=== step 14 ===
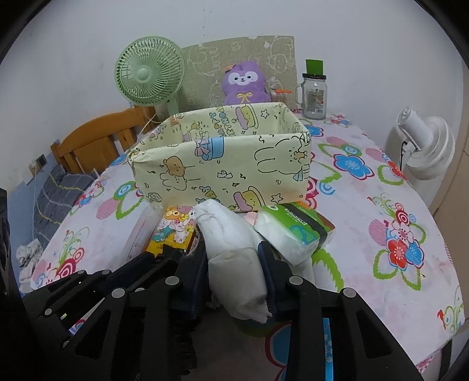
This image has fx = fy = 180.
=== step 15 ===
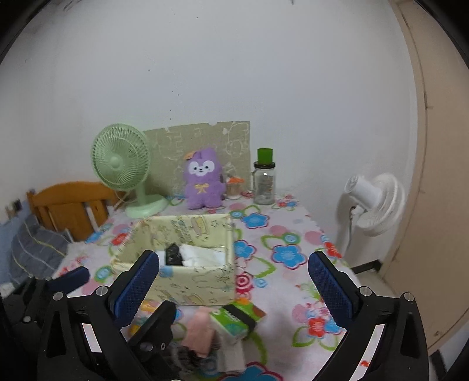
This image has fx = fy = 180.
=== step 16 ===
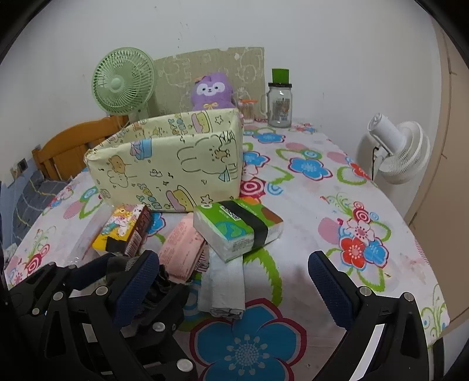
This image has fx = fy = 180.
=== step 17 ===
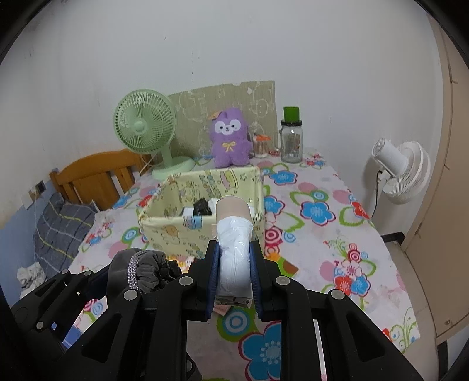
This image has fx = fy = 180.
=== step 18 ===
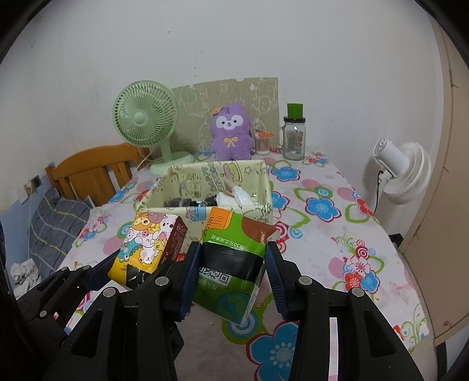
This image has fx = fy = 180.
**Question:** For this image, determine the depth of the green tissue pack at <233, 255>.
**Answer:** About 10.7 cm.

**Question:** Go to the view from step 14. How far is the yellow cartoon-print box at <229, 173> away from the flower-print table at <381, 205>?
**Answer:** About 21.4 cm.

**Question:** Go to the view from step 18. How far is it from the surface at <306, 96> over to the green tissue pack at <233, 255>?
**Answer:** About 68.0 cm.

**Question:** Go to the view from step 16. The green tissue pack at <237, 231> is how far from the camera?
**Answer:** About 14.0 cm.

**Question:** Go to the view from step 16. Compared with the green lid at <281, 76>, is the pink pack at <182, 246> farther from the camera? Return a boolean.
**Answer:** False

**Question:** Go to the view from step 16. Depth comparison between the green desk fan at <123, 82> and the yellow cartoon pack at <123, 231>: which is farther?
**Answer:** The green desk fan.

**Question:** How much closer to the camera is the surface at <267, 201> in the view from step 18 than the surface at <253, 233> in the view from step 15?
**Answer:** 23.6 cm.

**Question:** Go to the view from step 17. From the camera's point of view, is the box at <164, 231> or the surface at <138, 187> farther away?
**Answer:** The surface at <138, 187>.

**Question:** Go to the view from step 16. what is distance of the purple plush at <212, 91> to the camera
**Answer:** About 48.0 cm.

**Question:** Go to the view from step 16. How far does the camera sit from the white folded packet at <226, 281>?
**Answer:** About 12.8 cm.

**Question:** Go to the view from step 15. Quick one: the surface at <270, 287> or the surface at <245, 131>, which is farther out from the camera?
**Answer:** The surface at <245, 131>.

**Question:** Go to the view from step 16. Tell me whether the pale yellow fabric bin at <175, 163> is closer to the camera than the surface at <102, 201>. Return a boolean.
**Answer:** True

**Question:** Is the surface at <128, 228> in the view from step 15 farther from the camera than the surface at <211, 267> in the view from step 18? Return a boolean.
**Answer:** True

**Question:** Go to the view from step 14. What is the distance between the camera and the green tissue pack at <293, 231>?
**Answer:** About 12.5 cm.

